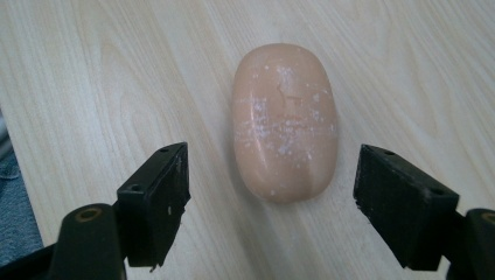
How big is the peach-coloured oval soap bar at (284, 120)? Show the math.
Physical size: about 8.7 cm
Endpoints: (284, 44), (284, 201)
Size in the image = 201 - 44 = 157 px
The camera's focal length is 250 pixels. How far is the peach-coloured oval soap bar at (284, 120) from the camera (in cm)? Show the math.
Distance from the camera = focal length * physical size / size in the image = 250 * 8.7 / 157 = 13.9 cm
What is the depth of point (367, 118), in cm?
16.2
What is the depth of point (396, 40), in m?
0.173
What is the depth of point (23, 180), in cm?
14.4
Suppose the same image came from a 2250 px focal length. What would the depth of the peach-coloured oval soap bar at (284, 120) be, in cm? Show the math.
Distance from the camera = focal length * physical size / size in the image = 2250 * 8.7 / 157 = 124.7 cm
